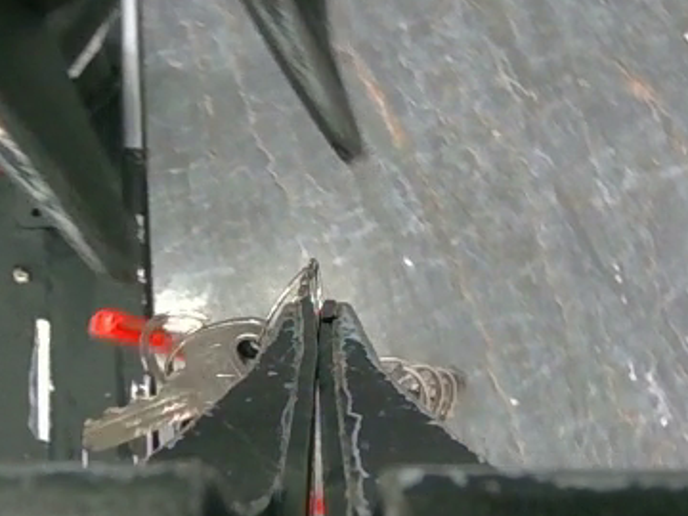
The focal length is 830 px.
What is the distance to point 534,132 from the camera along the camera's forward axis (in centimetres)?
54.6

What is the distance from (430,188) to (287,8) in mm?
389

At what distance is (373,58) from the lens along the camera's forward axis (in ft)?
1.834

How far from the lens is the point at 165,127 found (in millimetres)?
542

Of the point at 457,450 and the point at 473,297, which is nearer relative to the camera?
the point at 457,450

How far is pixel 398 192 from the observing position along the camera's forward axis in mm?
533

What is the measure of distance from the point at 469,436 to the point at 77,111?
360 millimetres

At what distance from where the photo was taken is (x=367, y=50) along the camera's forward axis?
1.839 feet

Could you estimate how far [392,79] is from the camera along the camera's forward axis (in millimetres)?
555

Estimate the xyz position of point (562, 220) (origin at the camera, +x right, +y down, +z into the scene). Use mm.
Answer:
(140, -24, 530)

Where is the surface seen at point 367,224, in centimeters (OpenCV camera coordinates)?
(1.5, -2.2, 52.7)

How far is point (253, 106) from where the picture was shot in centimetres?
54.8

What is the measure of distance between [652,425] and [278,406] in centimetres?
45.2

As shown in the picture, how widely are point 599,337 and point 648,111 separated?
159mm

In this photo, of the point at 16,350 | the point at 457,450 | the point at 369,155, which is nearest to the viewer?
the point at 457,450

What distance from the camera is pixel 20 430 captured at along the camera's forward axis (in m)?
0.486

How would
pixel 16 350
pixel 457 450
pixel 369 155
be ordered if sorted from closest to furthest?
pixel 457 450
pixel 16 350
pixel 369 155

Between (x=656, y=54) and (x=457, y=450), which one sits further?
(x=656, y=54)

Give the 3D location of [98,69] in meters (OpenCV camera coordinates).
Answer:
(-0.159, -0.122, 0.526)

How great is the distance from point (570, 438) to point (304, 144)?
24.6 cm

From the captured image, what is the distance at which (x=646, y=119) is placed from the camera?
55.0 cm

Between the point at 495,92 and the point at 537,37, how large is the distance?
53 millimetres
